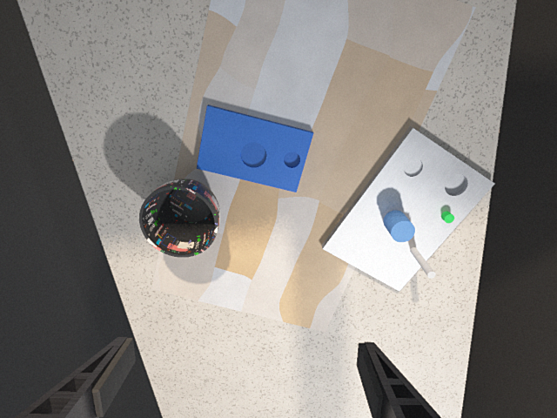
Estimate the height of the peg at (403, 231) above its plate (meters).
0.03
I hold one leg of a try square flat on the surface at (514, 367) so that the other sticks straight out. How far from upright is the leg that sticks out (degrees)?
90
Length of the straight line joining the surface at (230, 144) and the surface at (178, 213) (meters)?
0.12
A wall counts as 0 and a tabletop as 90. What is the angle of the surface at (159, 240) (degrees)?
3
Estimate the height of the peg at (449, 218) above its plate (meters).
0.01
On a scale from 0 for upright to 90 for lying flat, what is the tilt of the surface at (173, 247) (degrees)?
3
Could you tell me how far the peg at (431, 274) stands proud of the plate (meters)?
0.06
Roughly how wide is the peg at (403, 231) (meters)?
0.03
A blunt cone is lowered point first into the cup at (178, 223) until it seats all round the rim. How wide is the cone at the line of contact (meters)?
0.08
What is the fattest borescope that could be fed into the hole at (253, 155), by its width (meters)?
0.03
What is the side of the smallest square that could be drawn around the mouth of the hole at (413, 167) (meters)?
0.02
